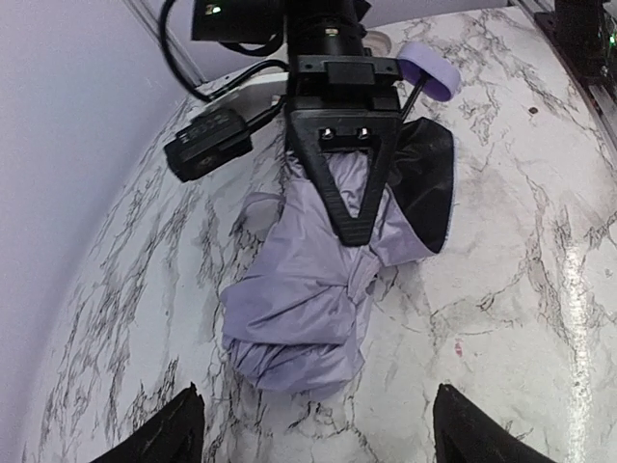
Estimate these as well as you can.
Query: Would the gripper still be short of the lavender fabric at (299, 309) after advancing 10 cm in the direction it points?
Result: Nope.
